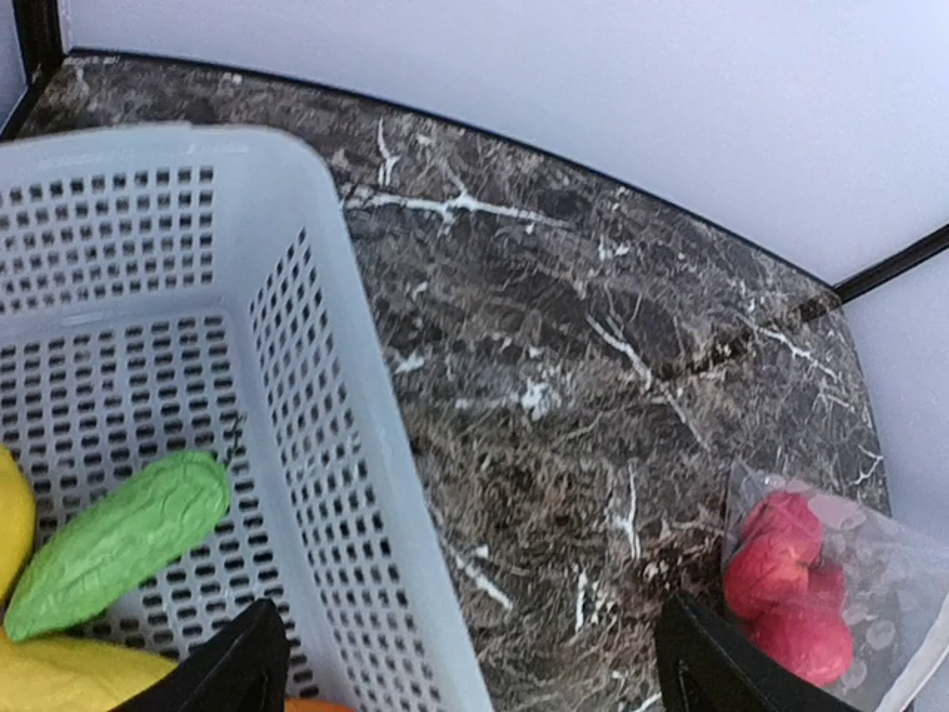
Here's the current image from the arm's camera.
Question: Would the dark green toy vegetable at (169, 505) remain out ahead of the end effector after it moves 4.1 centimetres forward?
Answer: Yes.

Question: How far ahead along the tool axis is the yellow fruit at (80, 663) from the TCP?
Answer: Approximately 1.6 centimetres.

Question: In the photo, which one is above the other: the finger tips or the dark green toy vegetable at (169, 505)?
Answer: In the photo, the dark green toy vegetable at (169, 505) is above the finger tips.

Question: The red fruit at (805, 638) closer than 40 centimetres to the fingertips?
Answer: Yes.

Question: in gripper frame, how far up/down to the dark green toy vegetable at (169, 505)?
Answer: Move 4.8 centimetres down.

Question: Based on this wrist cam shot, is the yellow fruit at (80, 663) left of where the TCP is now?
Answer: Yes.

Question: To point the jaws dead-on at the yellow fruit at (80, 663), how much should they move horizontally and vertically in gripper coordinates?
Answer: It's 16.2 centimetres left and 8.9 centimetres down in the gripper's frame.

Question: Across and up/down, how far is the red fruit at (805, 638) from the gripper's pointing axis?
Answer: To center the red fruit at (805, 638) on the tool axis, the gripper moves 21.8 centimetres right and 17.5 centimetres down.

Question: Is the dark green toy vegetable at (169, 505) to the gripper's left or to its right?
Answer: Easy: left.

